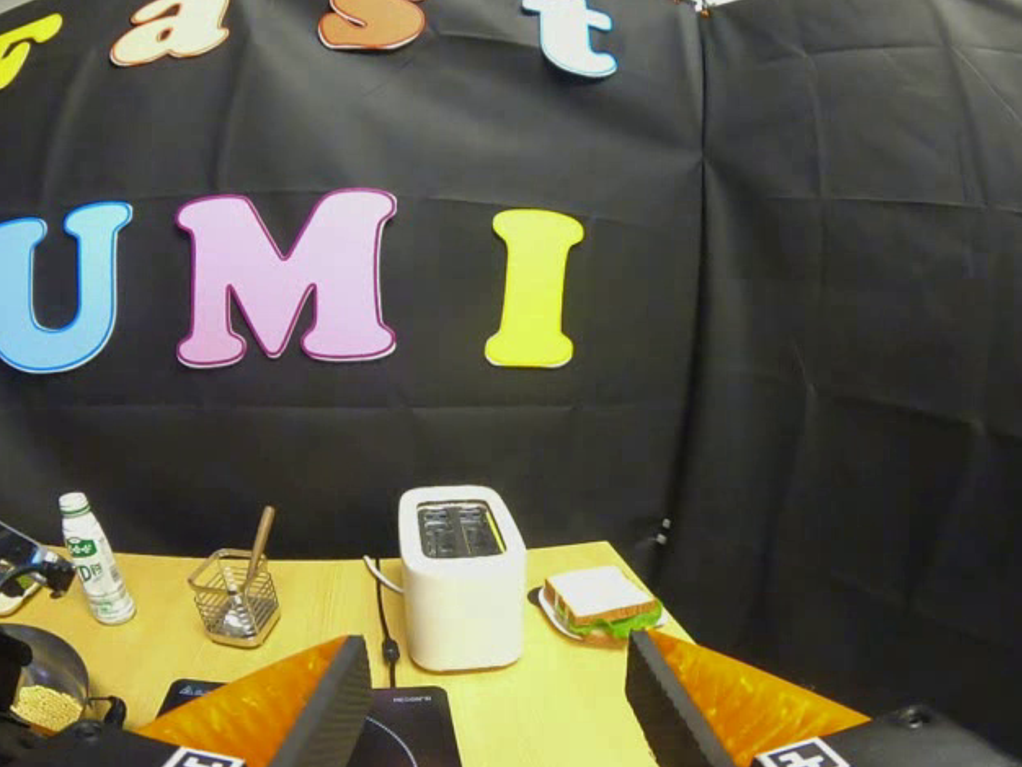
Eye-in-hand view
In which direction, left or right, would the white bottle near x=88, y=545 travel across the frame if it were taken away from the middle? left
If a crop box centered on the white bottle near x=88, y=545 were slid until it was centered on the white toaster, would it slide left or right? right
